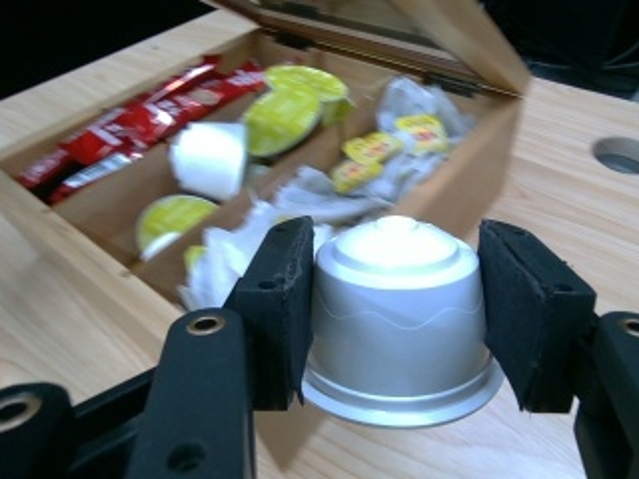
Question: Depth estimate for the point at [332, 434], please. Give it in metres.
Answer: 0.202

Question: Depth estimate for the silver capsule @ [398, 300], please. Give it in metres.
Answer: 0.076

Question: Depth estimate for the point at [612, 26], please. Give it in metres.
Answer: 1.233

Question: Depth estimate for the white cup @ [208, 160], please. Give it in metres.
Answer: 0.234

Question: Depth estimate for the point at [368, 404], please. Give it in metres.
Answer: 0.079

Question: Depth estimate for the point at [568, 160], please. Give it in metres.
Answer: 0.317

